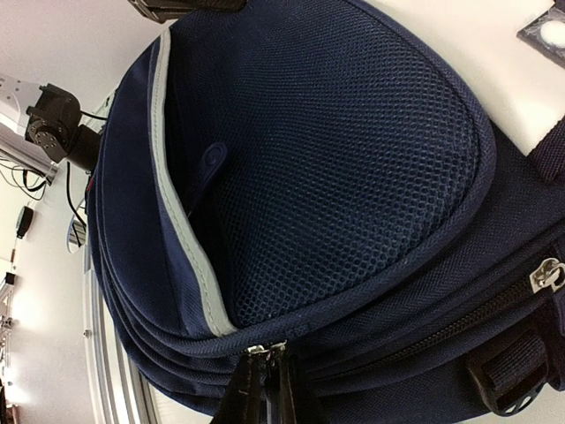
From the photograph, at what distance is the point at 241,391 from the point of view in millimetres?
70

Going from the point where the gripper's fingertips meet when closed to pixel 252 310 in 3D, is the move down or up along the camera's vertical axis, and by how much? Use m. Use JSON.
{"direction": "up", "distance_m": 0.021}

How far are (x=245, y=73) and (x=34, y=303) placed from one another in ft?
1.934

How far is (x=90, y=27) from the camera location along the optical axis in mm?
415

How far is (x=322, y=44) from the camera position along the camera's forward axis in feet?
0.396

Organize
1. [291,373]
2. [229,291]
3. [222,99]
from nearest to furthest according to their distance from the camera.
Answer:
1. [291,373]
2. [229,291]
3. [222,99]

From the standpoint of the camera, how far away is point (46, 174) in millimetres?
590

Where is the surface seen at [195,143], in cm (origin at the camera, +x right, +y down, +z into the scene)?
(-3.8, -3.3, 13.9)

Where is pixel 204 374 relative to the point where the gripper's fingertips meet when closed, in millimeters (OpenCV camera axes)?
(-30, 12, 10)

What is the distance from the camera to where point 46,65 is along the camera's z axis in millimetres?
449

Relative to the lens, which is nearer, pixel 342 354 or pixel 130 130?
pixel 342 354

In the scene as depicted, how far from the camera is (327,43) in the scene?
0.391ft

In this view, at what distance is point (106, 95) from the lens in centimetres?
56.5

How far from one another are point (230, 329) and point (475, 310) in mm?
80

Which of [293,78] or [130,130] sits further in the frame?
[130,130]

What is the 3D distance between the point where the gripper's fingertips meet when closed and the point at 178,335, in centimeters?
3.8

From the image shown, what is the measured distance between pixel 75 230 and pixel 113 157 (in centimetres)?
36.0

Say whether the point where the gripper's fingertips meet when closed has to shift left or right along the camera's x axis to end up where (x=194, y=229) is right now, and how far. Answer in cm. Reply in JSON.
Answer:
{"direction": "left", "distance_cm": 3.4}

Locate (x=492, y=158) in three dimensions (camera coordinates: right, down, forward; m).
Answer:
(0.063, -0.016, 0.072)

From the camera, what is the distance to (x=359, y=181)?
0.297ft

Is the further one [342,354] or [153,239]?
[153,239]

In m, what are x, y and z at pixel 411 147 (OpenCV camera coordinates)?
(0.042, -0.020, 0.086)

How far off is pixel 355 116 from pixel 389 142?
17 mm

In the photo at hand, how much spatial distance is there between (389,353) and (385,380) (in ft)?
0.039

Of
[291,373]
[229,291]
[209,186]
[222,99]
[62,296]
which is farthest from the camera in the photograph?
[62,296]

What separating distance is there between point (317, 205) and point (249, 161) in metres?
0.037

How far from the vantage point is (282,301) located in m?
0.087
